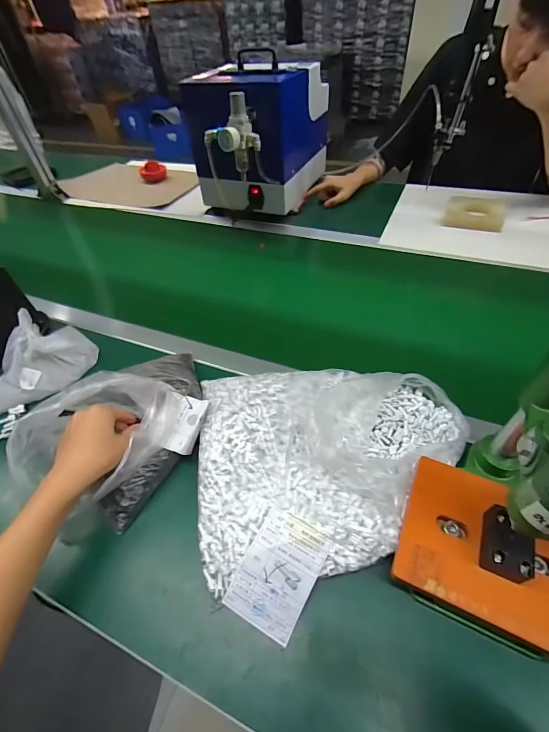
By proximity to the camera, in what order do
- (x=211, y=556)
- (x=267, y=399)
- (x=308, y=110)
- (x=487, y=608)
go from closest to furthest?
(x=487, y=608) → (x=211, y=556) → (x=267, y=399) → (x=308, y=110)

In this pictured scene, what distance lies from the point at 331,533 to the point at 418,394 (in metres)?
0.234

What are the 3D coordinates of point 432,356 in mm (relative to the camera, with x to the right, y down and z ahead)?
(502, -30, 1099)

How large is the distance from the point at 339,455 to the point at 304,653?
18.7 cm

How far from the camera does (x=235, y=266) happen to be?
1.189 m

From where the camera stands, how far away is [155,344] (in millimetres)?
815

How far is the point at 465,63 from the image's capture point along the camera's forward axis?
645mm

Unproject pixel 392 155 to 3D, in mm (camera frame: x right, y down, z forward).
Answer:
(360, -640, 1050)

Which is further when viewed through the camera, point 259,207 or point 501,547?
point 259,207

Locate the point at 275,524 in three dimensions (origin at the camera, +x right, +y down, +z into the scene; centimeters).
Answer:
(0.2, 17.0, 37.1)

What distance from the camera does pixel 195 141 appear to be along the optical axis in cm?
84.1

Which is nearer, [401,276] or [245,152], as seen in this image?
[245,152]

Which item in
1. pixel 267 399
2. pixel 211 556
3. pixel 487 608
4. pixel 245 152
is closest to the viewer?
pixel 487 608

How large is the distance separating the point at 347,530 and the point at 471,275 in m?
0.864

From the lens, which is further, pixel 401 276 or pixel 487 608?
pixel 401 276

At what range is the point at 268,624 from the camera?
0.337 m

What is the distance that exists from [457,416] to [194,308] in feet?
3.289

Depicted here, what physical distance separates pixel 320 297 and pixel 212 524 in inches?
38.63

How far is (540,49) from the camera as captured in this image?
67.6 centimetres

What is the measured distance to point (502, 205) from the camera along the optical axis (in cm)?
84.8

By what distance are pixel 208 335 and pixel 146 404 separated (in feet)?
2.809

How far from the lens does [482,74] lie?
0.846 m

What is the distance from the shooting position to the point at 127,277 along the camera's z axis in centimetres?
129.0
